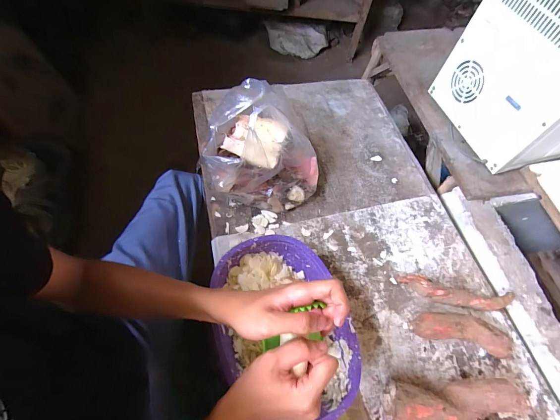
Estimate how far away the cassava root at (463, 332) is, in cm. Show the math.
Endpoints: (413, 319), (512, 345)
True size ~ 19.0 cm
Size in pixels = sqrt((512 - 413)**2 + (345 - 319)**2) = 102 px
Focal length ~ 300 px
Depth = focal length * true size / size in pixels = 300 * 19.0 / 102 = 55.9 cm
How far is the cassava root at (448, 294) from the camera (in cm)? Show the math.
Endpoints: (396, 279), (511, 302)
True size ~ 23.2 cm
Size in pixels = sqrt((511 - 396)**2 + (302 - 279)**2) = 117 px
Depth = focal length * true size / size in pixels = 300 * 23.2 / 117 = 59.5 cm
